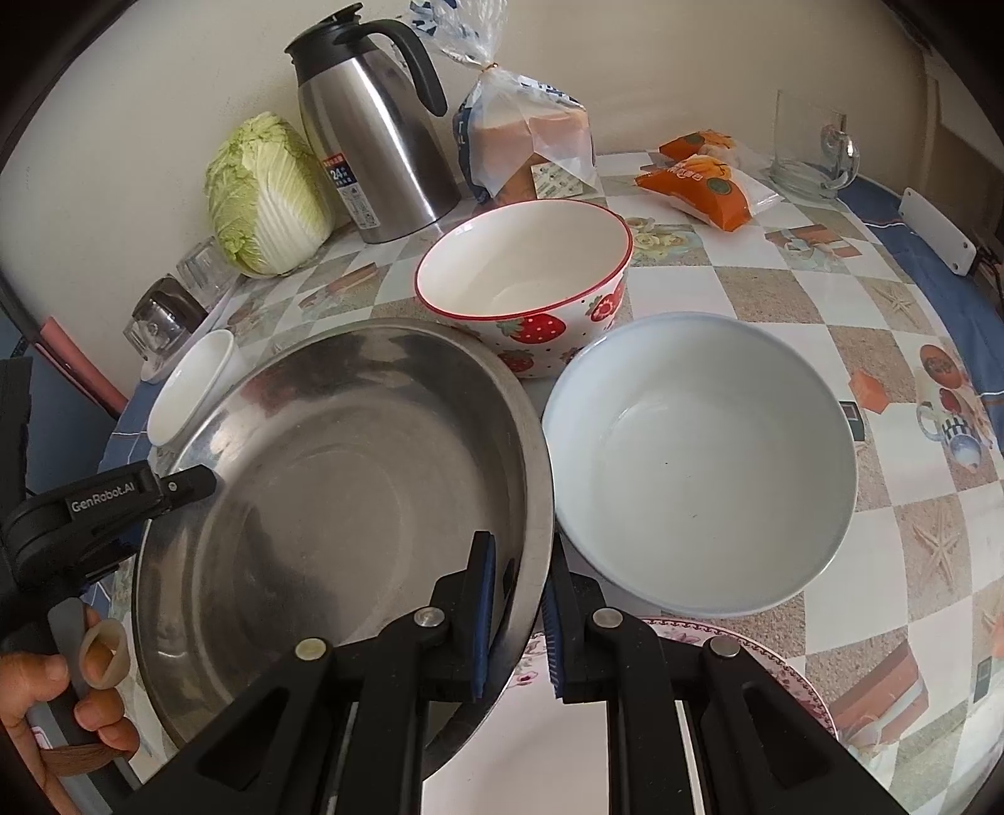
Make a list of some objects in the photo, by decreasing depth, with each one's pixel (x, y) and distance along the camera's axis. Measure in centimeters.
- clear glass mug: [205, 271]; 42.7 cm
- orange snack package: [682, 148]; 28.4 cm
- small white bowl: [203, 376]; 26.8 cm
- strawberry patterned bowl: [536, 282]; 25.2 cm
- orange snack package: [703, 187]; 22.5 cm
- white bowl: [701, 466]; 14.8 cm

